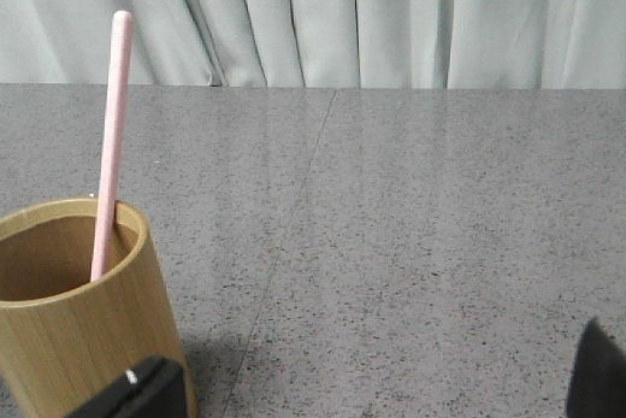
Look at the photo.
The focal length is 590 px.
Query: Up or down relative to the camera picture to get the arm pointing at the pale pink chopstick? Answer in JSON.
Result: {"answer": "up"}
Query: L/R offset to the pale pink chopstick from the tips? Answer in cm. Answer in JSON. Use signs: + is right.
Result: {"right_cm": -11.2}
